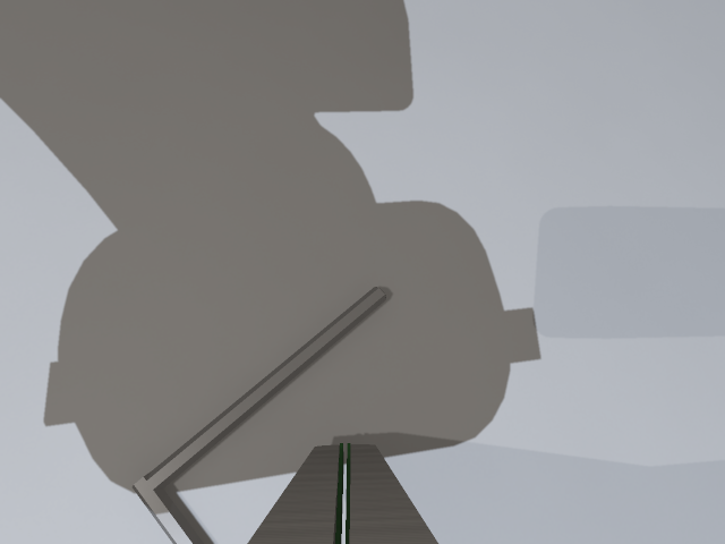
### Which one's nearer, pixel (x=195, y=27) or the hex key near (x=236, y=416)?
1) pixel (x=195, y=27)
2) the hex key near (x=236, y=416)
2

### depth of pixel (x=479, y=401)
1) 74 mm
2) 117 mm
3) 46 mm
2

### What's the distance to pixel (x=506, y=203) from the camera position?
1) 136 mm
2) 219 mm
1

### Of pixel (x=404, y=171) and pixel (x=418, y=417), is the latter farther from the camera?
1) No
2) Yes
1

